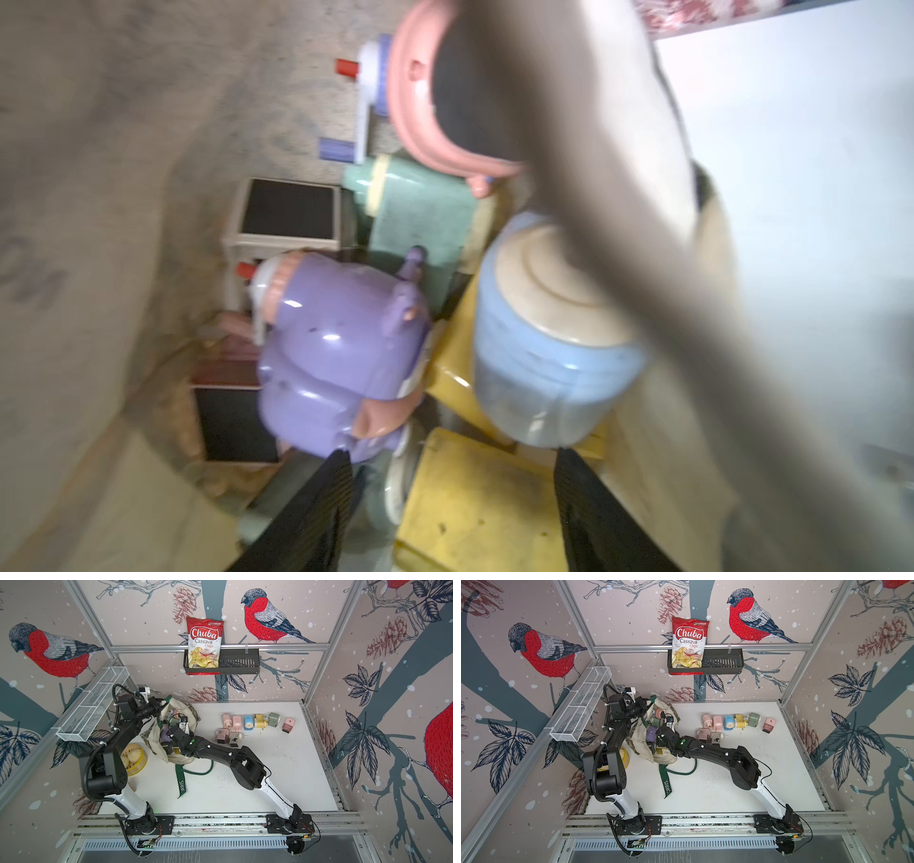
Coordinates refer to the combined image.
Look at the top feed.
Is the closest approach of the TCP's axis to the purple sharpener at (342, 346) within 1 in? (yes/no)
No.
From the wrist cam's point of view, where is the yellow pencil sharpener at (474, 509) relative to the gripper's aim, horizontally and vertically?
0.4 in right / 2.7 in down.
Would the purple sharpener at (342, 346) remain out ahead of the end effector after it moves 4 in forward? (yes/no)
No.
